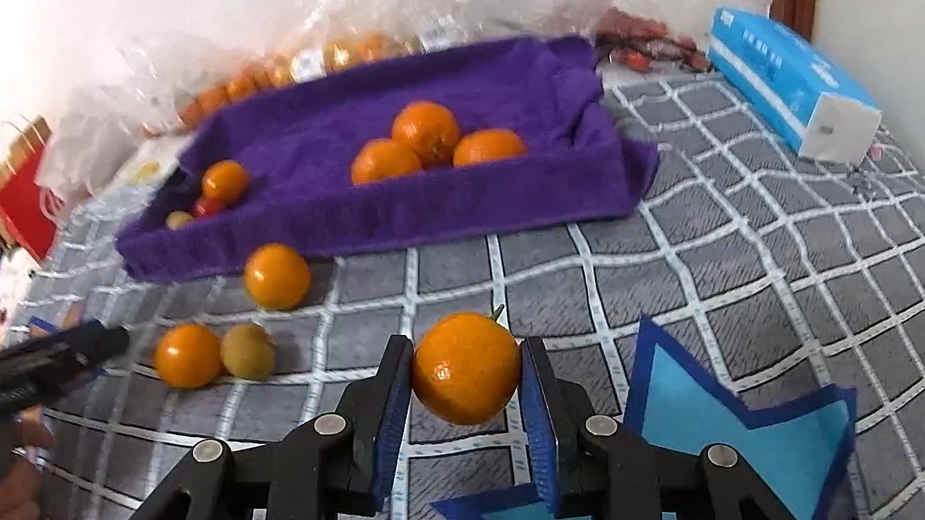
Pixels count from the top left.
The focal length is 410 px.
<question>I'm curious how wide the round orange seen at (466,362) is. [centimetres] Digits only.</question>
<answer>2.9</answer>
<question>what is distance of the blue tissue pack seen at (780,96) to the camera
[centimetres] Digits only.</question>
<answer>21.3</answer>
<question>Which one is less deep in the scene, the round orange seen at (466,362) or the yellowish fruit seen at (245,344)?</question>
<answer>round orange</answer>
